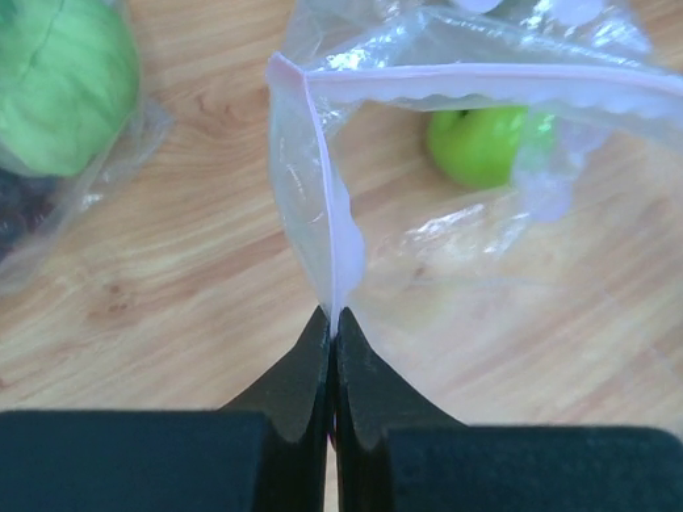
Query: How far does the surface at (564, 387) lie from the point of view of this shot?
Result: 0.374 meters
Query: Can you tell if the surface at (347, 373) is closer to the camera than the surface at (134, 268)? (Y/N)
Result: Y
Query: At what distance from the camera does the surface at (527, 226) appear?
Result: 0.388 meters
